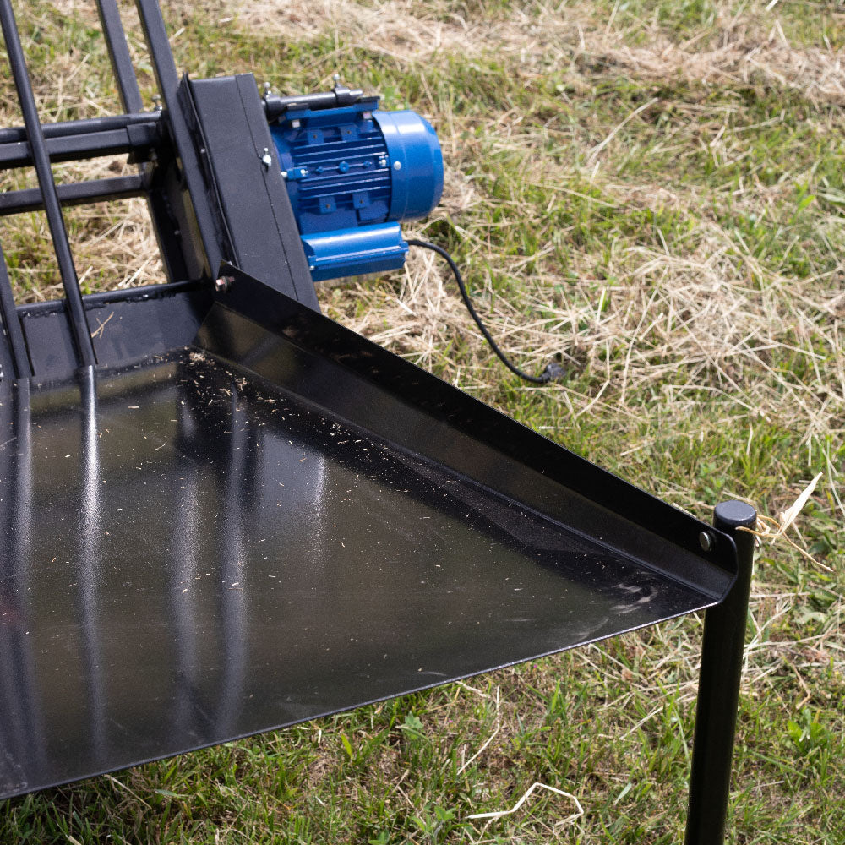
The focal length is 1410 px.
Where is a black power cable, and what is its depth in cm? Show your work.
Pixel: (468, 302)
Opposite edges: (414, 238), (544, 384)
Size in pixels = √((544 − 414)² + (384 − 238)²) = 195 px
True size ≈ 28.1 cm
Depth = focal length × true size ÷ size in pixels = 1410 × 28.1 ÷ 195 = 203.2 cm
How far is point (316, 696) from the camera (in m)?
1.104
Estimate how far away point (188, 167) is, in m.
1.570
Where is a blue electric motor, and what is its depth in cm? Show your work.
Pixel: (356, 179)
Opposite edges: (335, 86), (374, 272)
Size in pixels = √((374 − 335)² + (272 − 86)²) = 190 px
True size ≈ 22.7 cm
Depth = focal length × true size ÷ size in pixels = 1410 × 22.7 ÷ 190 = 168.5 cm
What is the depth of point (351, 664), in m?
1.128
